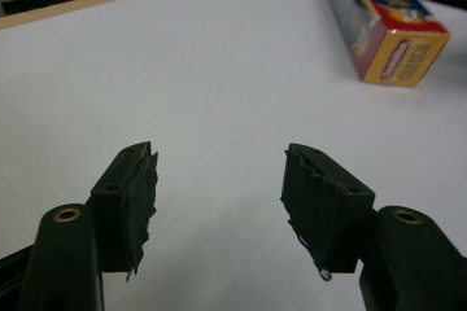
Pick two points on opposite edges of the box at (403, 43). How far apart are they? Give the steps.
Physical size ≈ 9.3 cm
Edge pixels: (347, 43), (445, 43)
Size in pixels = 445 − 347 = 98 px
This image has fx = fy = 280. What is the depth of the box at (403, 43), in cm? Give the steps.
Depth = focal length × physical size / size in pixels = 280 × 9.3 / 98 = 26.6 cm
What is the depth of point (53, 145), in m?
0.218
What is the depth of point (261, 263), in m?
0.159
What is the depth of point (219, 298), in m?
0.146
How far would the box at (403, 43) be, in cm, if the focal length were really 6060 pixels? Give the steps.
Depth = focal length × physical size / size in pixels = 6060 × 9.3 / 98 = 575.1 cm
